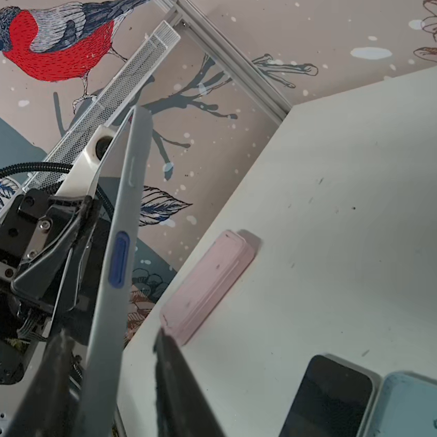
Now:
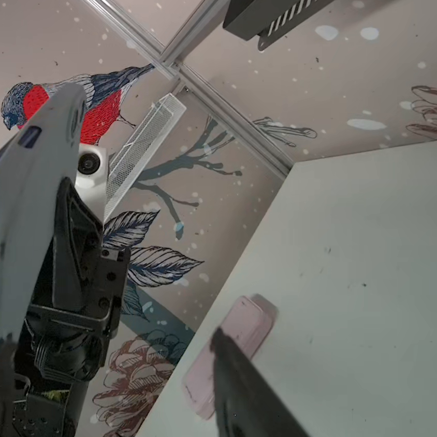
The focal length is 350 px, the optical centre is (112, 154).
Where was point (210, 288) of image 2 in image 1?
[196, 230]
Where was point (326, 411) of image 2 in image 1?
[302, 328]
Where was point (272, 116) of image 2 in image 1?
[272, 53]
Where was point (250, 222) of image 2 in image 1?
[243, 168]
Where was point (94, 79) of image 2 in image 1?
[86, 8]
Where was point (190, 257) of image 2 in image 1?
[178, 198]
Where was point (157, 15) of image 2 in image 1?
out of view
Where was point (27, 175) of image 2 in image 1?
moved
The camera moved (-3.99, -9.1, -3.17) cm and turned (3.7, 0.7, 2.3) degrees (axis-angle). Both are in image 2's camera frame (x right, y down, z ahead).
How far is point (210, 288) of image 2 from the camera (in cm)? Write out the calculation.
In image 1: (196, 230)
Lens distortion: small, but non-square pixels can throw off triangulation
Estimated depth: about 87.4 cm
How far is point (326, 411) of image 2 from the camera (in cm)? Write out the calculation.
In image 1: (302, 328)
Lens distortion: small, but non-square pixels can throw off triangulation
Estimated depth: about 44.1 cm
